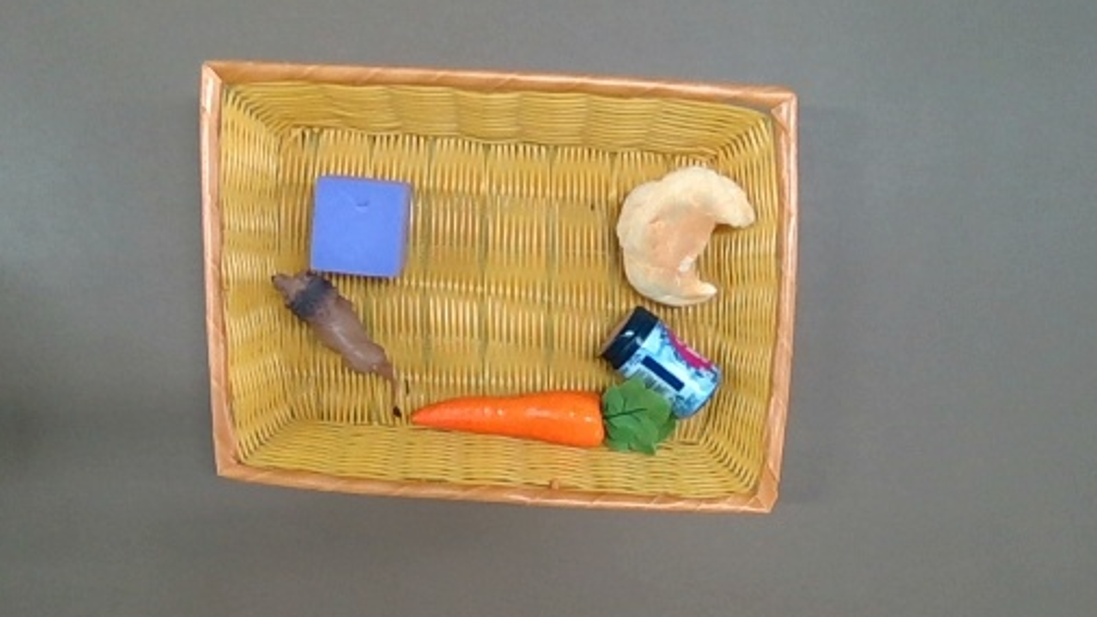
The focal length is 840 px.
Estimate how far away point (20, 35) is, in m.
0.61
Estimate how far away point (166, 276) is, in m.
0.63
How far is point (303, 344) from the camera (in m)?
0.63
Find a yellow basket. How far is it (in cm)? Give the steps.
Location: (509, 296)
Opposite edges: (206, 274), (794, 301)
Span in the image = √((794 − 206)² + (301 − 274)²) = 589 px
Physical span ≈ 39.6 cm
Depth = focal length × physical span ÷ span in the image = 840 × 39.6 ÷ 589 = 56.5 cm
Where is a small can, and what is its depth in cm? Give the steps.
Location: (644, 348)
Opposite edges: (617, 327), (706, 400)
Span in the image = √((706 − 617)² + (400 − 327)²) = 115 px
Physical span ≈ 8.0 cm
Depth = focal length × physical span ÷ span in the image = 840 × 8.0 ÷ 115 = 58.4 cm
